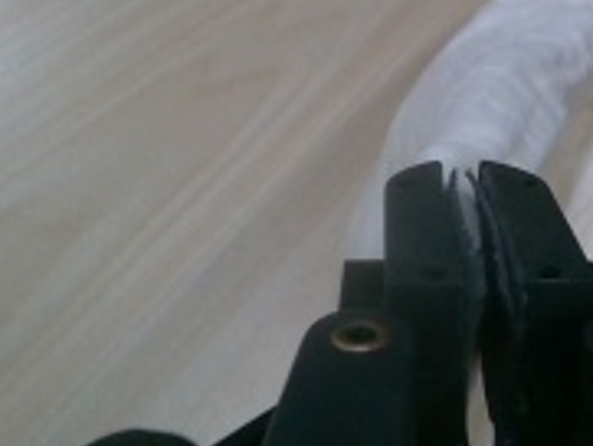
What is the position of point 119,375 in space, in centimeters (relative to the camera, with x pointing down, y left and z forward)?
(3.6, 4.1, 17.7)

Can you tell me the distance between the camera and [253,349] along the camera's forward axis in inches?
7.11

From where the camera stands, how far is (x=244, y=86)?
232mm

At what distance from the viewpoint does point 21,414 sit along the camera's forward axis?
17.2 centimetres

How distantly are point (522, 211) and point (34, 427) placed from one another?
12.8cm

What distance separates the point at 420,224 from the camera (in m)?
0.085

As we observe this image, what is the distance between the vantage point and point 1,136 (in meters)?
0.218

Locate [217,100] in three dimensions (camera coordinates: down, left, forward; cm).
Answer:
(-3.9, 2.4, 22.9)

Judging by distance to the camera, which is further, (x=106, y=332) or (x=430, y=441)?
(x=106, y=332)

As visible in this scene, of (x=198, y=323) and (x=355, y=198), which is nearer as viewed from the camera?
(x=198, y=323)

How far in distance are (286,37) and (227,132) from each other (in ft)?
0.158

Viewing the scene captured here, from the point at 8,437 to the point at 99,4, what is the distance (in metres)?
0.150

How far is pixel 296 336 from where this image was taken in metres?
0.182

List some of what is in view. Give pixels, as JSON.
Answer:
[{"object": "cloth", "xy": [552, 63]}]

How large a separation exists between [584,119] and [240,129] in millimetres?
105

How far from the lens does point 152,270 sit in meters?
0.193

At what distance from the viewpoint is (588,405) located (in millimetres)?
65
